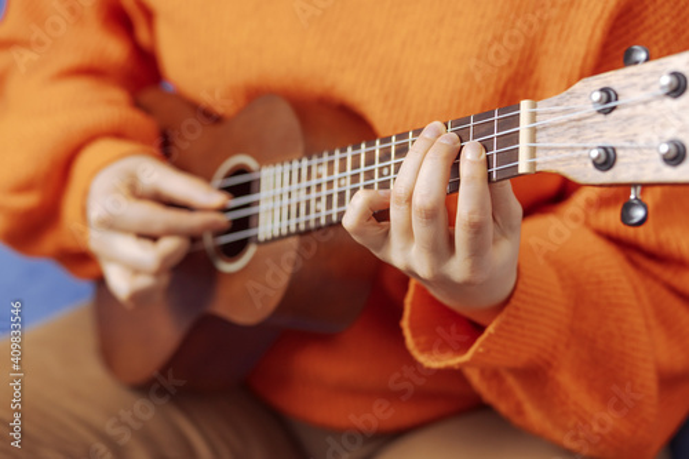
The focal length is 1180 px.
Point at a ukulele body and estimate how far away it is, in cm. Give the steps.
Pixel: (255, 277)
Endpoints: (145, 382), (343, 109)
Span in pixels = √((343 − 145)² + (382 − 109)²) = 337 px
Physical span ≈ 18.9 cm
Distance = focal length × physical span / span in pixels = 1180 × 18.9 / 337 = 66.2 cm
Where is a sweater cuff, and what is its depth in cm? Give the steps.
Pixel: (503, 335)
Endpoints: (405, 339), (571, 312)
Span in pixels = √((571 − 405)² + (339 − 312)²) = 168 px
Physical span ≈ 8.0 cm
Distance = focal length × physical span / span in pixels = 1180 × 8.0 / 168 = 56.2 cm
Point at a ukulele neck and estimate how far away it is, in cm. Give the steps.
Pixel: (381, 167)
Endpoints: (259, 206), (532, 126)
Span in pixels = √((532 − 259)² + (206 − 126)²) = 284 px
Physical span ≈ 13.8 cm
Distance = focal length × physical span / span in pixels = 1180 × 13.8 / 284 = 57.3 cm
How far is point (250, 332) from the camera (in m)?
0.664
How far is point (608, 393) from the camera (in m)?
0.589
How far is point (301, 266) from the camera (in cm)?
61.5
